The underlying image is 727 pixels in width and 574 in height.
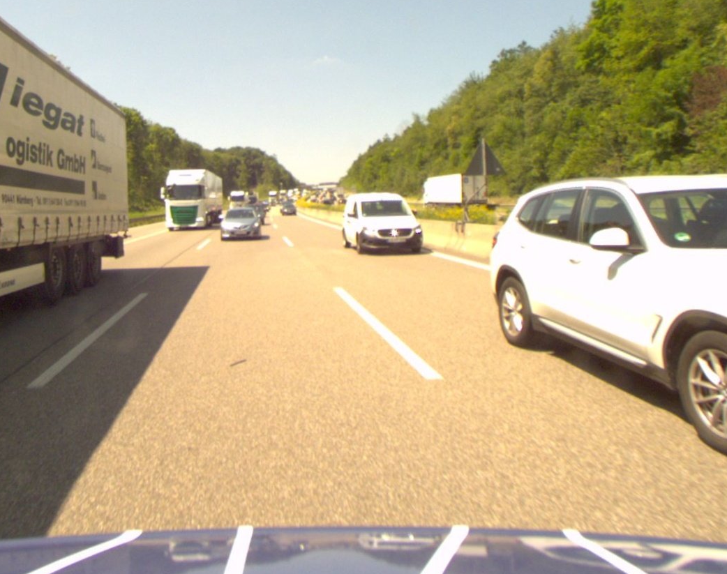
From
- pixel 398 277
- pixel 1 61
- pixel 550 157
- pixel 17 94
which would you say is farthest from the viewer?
pixel 550 157

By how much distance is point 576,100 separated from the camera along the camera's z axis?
74.0m

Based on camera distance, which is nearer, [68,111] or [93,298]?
[68,111]

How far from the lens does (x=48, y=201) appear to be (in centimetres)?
891

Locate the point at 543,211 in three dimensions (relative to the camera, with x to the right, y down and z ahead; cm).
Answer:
(166, -77, 662)

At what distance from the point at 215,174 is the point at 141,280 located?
3745 centimetres

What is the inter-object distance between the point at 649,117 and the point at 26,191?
6089 cm

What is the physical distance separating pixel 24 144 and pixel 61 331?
2.64 meters

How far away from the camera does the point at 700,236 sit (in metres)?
6.63

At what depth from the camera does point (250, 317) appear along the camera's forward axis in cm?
930

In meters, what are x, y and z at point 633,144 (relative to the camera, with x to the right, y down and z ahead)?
(23.34, -13.23, 61.76)

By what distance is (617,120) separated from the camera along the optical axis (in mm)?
66148

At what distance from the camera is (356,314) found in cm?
957

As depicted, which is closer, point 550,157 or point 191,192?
point 191,192

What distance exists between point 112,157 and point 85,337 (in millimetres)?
6795

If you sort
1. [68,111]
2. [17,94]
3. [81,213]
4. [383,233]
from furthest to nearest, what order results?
[383,233]
[81,213]
[68,111]
[17,94]

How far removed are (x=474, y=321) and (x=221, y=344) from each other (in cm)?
303

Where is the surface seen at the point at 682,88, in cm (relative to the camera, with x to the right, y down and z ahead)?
(2504, -1638, 5591)

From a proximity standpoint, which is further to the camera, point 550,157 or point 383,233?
point 550,157

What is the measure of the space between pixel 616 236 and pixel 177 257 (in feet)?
50.3

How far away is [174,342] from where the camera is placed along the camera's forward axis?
25.0 feet

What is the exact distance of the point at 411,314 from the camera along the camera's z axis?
9571 millimetres

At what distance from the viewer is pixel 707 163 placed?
50301 millimetres
